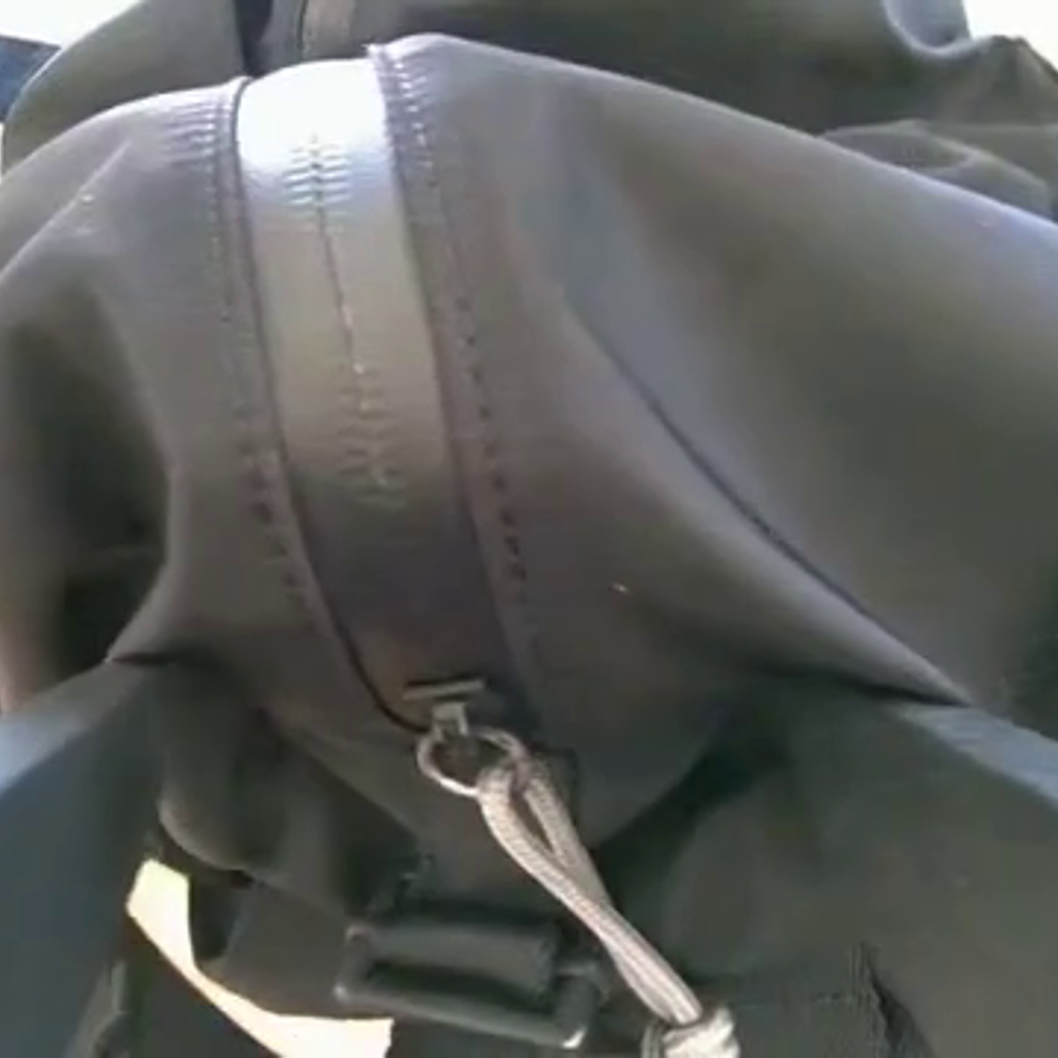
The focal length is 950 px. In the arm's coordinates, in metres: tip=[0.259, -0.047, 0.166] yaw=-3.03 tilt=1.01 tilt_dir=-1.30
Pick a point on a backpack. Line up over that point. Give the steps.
Backpack: pixel (548, 380)
Spot straight below the gripper: (489, 704)
Gap right in the picture: about 0.013 m
Gap up in the picture: about 0.009 m
Picture right, in the arm's axes = (cos(yaw), sin(yaw)) = (cos(-3.03), sin(-3.03)) = (-0.994, -0.111)
Picture up, in the arm's axes = (-sin(yaw), cos(yaw)) = (0.111, -0.994)
Move = gap right * picture right + gap up * picture up = 0.013 * (-0.994, -0.111) + 0.009 * (0.111, -0.994) = (-0.012, -0.010) m
New position = tip + move = (0.259, -0.047) + (-0.012, -0.010) = (0.247, -0.057) m
Distance to move = sqrt((-0.012)^2 + (-0.010)^2) = 0.016 m
Lined up already (within 0.02 m)? 0.016 < 0.02, so yes
